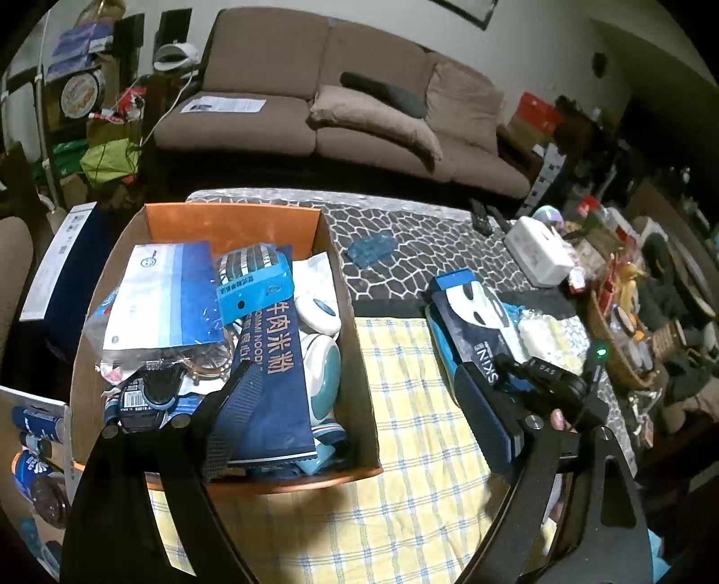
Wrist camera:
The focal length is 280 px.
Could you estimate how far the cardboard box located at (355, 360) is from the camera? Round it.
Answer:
~23 centimeters
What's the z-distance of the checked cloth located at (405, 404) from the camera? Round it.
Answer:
~30 centimeters
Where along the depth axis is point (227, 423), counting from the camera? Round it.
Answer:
~8 centimeters
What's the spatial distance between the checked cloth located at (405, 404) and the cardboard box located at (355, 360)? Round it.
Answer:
~12 centimeters
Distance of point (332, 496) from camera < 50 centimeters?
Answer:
yep
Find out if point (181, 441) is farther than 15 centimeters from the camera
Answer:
nope
